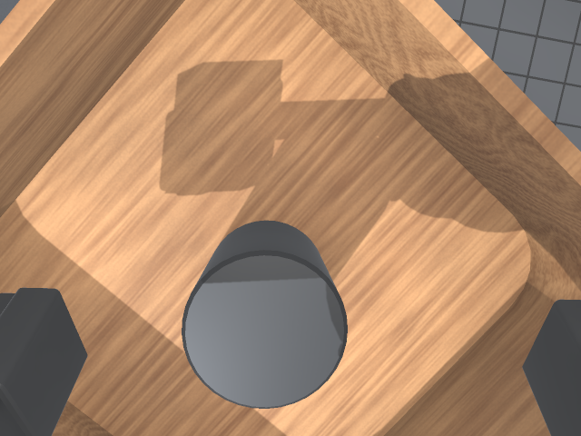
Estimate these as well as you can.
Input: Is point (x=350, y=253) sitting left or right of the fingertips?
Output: I'm going with right.
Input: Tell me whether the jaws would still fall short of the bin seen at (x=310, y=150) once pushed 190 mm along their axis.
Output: no
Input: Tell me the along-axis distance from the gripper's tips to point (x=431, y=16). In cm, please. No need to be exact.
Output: 4 cm or so.
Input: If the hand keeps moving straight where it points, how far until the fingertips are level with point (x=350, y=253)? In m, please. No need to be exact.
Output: About 0.06 m.
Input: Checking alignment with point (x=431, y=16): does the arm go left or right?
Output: Right for point (x=431, y=16).
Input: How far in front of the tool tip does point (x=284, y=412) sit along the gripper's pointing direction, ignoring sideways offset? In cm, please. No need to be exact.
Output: Around 3 cm forward.
